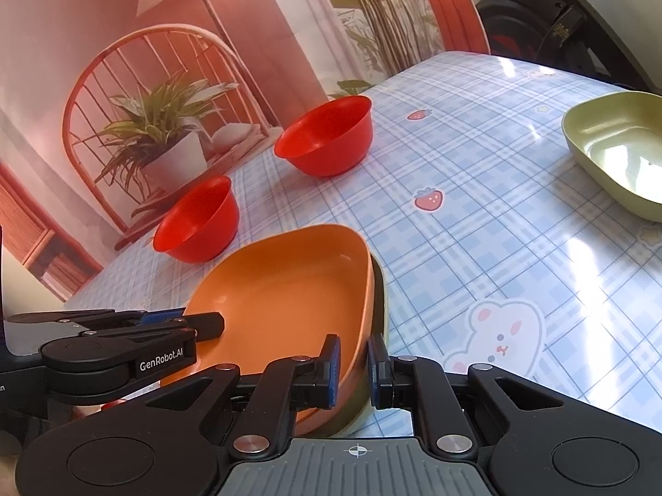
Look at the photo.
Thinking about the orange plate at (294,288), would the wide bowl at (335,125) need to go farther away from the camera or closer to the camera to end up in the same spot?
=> Closer.
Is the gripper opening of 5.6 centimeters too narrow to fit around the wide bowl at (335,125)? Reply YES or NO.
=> YES.
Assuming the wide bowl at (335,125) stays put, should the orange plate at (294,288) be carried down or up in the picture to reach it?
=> Up.
